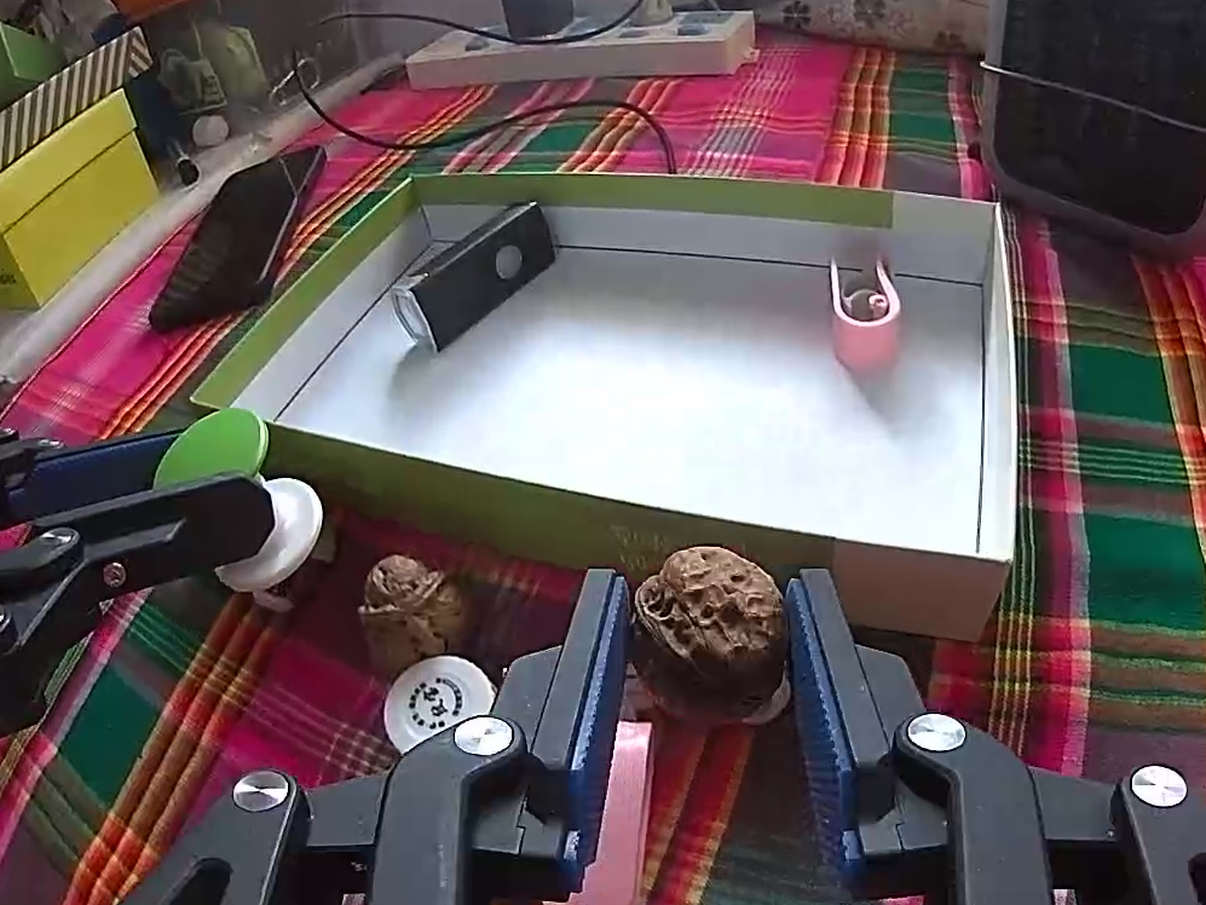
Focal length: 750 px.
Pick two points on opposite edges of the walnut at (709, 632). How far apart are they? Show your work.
Real size ≈ 2.9 cm
Endpoints: (709, 547), (709, 720)
Apparent size = 720 − 547 = 173 px
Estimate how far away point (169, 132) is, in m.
0.525
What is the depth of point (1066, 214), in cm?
27.9
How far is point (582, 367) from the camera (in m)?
0.246
